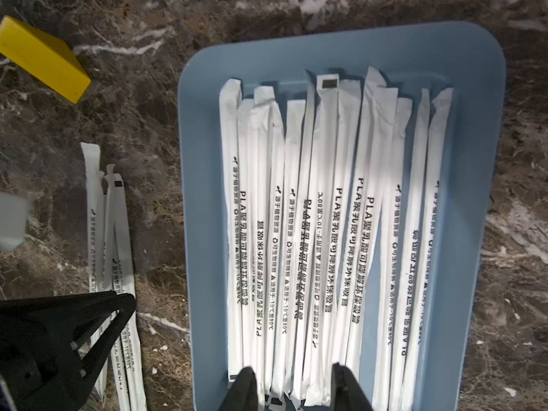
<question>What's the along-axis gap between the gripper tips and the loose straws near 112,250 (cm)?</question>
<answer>roughly 15.3 centimetres</answer>
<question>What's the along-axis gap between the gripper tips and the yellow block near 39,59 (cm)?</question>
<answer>roughly 18.3 centimetres</answer>
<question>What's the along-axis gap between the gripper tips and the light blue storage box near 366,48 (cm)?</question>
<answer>roughly 11.8 centimetres</answer>
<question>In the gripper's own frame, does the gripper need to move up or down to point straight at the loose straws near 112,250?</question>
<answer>down</answer>
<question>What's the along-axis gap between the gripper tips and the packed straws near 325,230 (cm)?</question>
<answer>roughly 10.9 centimetres</answer>
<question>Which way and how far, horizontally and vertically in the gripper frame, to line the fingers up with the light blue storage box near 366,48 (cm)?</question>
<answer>right 4.2 centimetres, up 10.7 centimetres</answer>
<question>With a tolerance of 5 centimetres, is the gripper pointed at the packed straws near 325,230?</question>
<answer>yes</answer>
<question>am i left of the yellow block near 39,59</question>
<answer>no</answer>
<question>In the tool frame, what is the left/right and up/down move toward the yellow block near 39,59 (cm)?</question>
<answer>left 20.7 centimetres, up 10.7 centimetres</answer>
